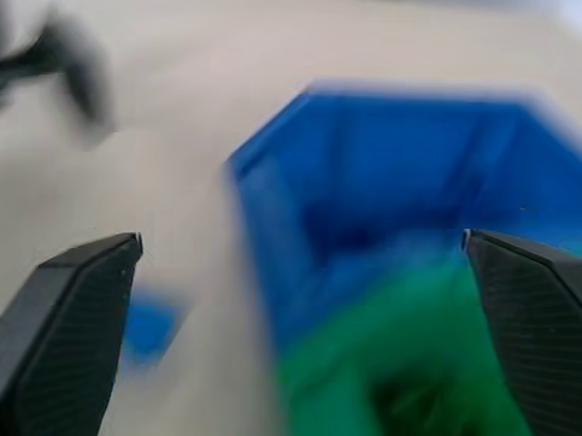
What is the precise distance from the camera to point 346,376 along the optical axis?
0.501 ft

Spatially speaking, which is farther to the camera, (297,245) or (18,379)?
(297,245)

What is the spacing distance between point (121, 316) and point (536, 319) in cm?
7.2

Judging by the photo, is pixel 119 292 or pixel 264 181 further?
pixel 264 181

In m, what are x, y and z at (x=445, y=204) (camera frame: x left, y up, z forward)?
(-0.092, 0.009, 0.287)

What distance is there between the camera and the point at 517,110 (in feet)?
0.857

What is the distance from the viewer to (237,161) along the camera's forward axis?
23.5cm

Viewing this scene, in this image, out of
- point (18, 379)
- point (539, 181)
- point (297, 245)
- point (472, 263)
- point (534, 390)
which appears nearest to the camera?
point (18, 379)

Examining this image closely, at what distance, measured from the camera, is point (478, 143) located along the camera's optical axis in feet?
0.879

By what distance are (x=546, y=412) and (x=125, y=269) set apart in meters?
0.076

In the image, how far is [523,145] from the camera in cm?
26.7

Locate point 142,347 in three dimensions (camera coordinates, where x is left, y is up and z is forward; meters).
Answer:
(0.062, -0.054, 0.200)

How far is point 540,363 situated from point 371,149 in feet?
0.600

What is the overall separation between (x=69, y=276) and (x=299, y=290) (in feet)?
0.405

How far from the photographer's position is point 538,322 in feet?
0.251

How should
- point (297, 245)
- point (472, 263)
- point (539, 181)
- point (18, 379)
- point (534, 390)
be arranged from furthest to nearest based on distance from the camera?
point (539, 181) > point (297, 245) > point (472, 263) > point (534, 390) > point (18, 379)

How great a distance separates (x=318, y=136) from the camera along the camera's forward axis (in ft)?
0.768

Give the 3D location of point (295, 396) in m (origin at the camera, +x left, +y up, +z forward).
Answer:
(-0.002, -0.062, 0.167)

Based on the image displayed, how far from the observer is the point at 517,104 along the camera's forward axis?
10.20 inches

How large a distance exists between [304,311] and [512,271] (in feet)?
0.344

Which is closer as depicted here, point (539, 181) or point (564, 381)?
point (564, 381)

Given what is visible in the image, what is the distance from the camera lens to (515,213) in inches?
10.71

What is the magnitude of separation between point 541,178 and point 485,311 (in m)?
0.193
